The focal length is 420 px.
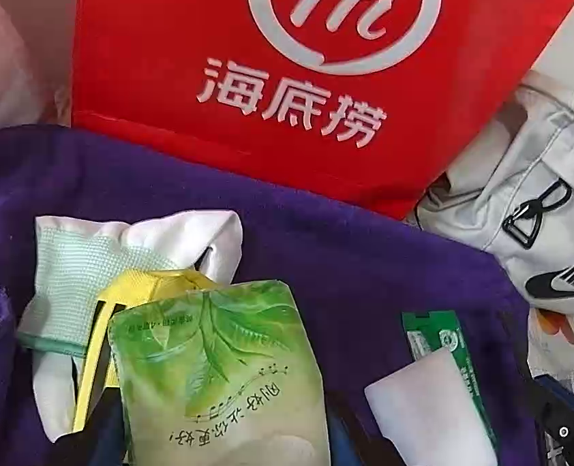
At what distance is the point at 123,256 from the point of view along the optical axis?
0.180 meters

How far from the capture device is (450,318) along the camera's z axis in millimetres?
287

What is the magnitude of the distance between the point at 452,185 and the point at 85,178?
243 millimetres

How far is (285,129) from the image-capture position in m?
0.219

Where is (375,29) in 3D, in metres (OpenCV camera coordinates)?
(0.043, -0.094, 0.174)

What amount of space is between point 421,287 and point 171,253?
0.602 ft

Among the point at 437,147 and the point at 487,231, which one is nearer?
the point at 437,147

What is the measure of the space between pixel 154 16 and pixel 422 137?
0.505 ft

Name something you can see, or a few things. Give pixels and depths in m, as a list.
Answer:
- white cloth bag (92, 261): 0.174 m
- white block (433, 420): 0.195 m
- green tissue pack (225, 418): 0.100 m
- red paper bag (317, 9): 0.166 m
- purple towel (337, 261): 0.266 m

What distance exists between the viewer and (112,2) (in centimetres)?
15.4

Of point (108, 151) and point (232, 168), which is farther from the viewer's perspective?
point (232, 168)

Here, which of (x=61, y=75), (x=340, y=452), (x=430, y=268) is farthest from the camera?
(x=430, y=268)

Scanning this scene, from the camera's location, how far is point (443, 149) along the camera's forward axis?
9.37 inches

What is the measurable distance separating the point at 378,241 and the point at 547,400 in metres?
0.145

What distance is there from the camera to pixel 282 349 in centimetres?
11.5

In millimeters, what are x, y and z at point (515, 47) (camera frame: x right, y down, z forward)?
(122, -99, 180)

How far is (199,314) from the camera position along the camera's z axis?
12.0 cm

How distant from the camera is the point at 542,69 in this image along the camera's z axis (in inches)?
9.57
